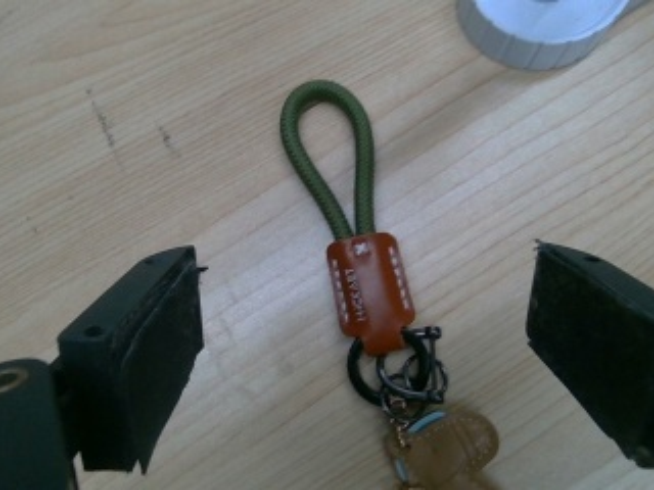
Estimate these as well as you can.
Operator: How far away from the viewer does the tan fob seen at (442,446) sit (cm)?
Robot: It's 14.0 cm away.
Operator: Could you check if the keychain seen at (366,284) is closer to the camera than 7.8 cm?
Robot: no
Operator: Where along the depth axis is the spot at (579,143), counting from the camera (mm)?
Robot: It's about 163 mm away.
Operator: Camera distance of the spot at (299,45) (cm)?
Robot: The depth is 17.8 cm.
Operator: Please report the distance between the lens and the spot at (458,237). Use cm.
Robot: The camera is 15.9 cm from the spot at (458,237).
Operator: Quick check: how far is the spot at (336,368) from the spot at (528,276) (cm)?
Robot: That's roughly 7.4 cm.
